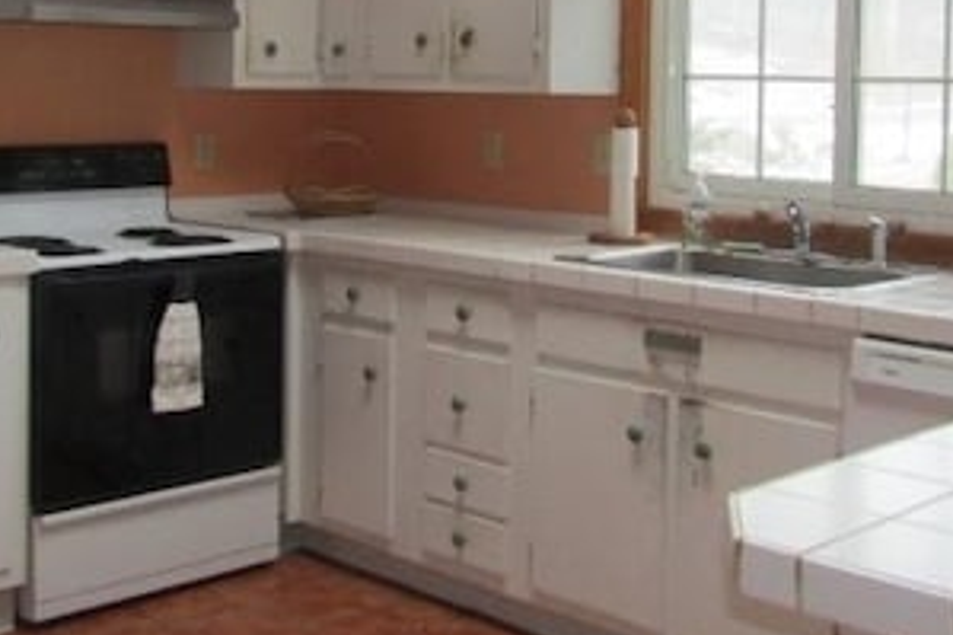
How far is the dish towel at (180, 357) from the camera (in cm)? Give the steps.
Endpoints: (177, 300), (177, 413)
Real size ~ 28.4 cm
Size in pixels = 413 - 300 = 113 px
Focal length ~ 1480 px
Depth = focal length * real size / size in pixels = 1480 * 28.4 / 113 = 372.0 cm
